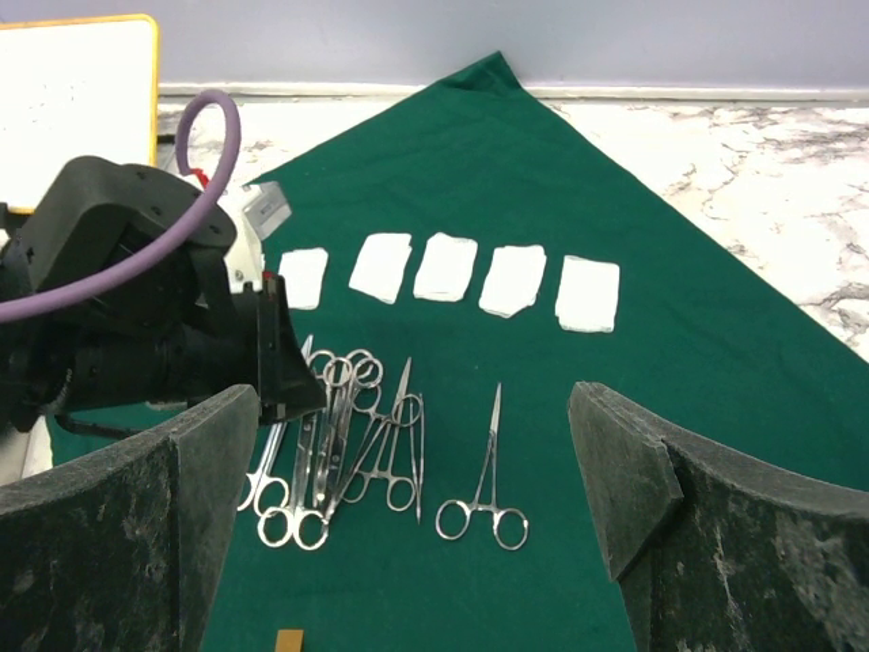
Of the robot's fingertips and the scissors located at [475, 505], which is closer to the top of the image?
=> the robot's fingertips
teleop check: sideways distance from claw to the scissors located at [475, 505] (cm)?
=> right by 3.6 cm
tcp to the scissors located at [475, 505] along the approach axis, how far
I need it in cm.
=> roughly 6.7 cm
